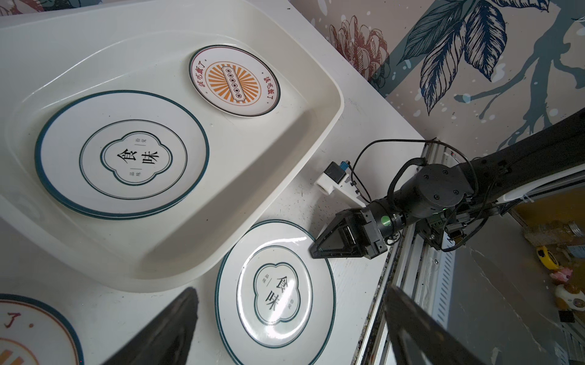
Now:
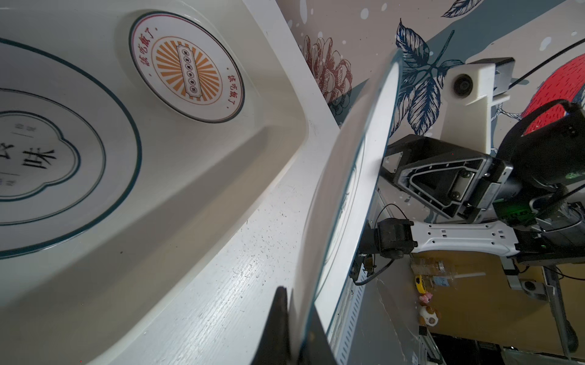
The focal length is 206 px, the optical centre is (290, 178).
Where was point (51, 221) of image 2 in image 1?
[162, 195]
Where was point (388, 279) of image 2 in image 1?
[490, 251]
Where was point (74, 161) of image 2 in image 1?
[169, 157]
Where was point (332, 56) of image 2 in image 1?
[360, 32]
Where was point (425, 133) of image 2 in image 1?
[495, 68]
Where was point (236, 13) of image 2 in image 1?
[260, 25]
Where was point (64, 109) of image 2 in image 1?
[159, 125]
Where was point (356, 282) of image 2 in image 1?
[440, 251]
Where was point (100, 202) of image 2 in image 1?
[188, 181]
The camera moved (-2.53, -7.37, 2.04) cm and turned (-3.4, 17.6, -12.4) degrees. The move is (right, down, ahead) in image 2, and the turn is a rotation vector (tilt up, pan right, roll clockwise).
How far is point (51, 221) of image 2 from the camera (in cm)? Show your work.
Same point in image 1: (162, 195)
Lens distortion: small
With the camera's turn undone = (162, 195) rotated by (3.4, -17.6, 12.4) degrees = (50, 141)
Disparity in y = 141 - 221 = -80 px
Pixels from centre = 141 - 178 = -37 px
Depth = (focal length * move down - pixels from centre * move ahead) / disparity = (206 * (-7.37) - (-37) * 2.04) / (-80) = (-1518.22 - (-75.48)) / (-80) = -1442.74 / (-80) = 18.0 cm
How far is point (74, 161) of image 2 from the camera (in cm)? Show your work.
Same point in image 1: (169, 157)
Lens distortion: small
With the camera's turn undone = (169, 157) rotated by (3.4, -17.6, 12.4) degrees = (71, 95)
Disparity in y = 95 - 161 = -66 px
Pixels from centre = 95 - 178 = -83 px
Depth = (focal length * move down - pixels from centre * move ahead) / disparity = (206 * (-7.37) - (-83) * 2.04) / (-66) = (-1518.22 - (-169.32)) / (-66) = -1348.9 / (-66) = 20.4 cm
